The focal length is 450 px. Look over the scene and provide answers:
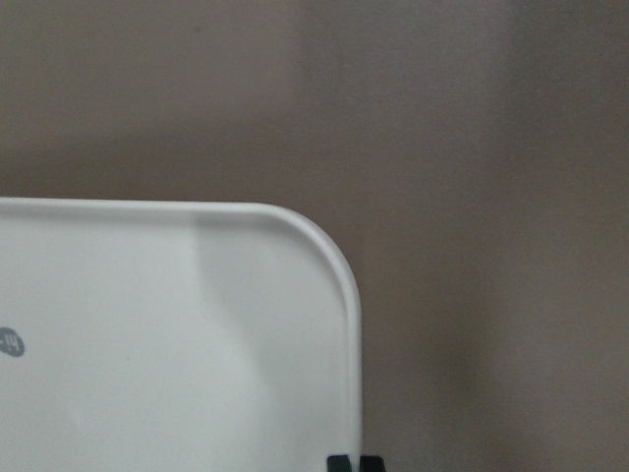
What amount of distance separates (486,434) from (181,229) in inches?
7.00

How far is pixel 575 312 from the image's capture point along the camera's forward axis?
0.21m

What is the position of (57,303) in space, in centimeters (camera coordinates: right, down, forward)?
(-12.3, 3.3, 21.7)

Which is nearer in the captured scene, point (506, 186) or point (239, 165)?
point (506, 186)

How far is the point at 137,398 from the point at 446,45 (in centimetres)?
21.6

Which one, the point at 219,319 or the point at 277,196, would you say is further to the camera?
the point at 277,196

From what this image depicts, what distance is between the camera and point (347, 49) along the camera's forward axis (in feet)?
0.70

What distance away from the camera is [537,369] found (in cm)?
21.5

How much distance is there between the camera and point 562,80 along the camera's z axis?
19.5 centimetres

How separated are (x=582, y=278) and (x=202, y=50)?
0.693 ft

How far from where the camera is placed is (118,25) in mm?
237

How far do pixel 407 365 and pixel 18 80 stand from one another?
264 mm

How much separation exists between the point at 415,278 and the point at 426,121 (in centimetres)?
7.5

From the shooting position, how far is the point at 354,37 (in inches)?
8.34

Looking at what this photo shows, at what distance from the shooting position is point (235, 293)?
19.6 cm

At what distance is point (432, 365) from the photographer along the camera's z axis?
0.743 feet

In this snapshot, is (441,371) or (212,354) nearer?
(212,354)

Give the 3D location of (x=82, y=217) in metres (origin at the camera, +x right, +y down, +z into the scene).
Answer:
(-0.108, -0.008, 0.211)

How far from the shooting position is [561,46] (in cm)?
19.3

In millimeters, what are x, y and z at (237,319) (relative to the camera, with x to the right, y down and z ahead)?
(-34, 37, 197)

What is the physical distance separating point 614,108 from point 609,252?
62mm
